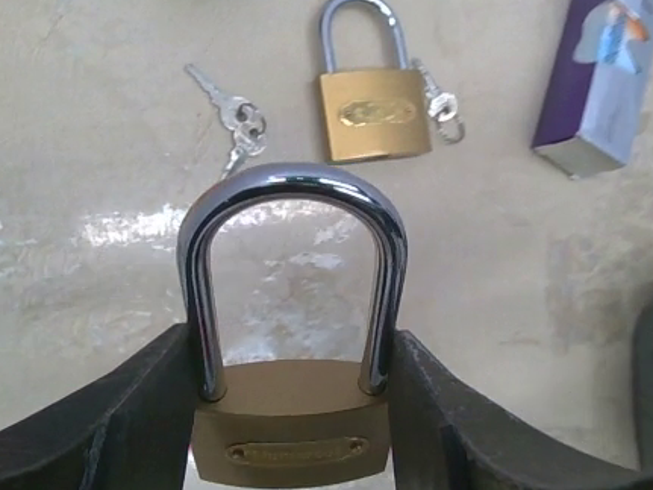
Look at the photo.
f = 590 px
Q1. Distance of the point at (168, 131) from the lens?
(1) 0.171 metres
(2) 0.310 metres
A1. (2) 0.310 metres

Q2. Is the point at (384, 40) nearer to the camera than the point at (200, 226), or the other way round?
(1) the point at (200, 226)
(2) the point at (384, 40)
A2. (1) the point at (200, 226)

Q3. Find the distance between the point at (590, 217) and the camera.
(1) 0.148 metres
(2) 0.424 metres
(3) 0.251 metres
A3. (2) 0.424 metres

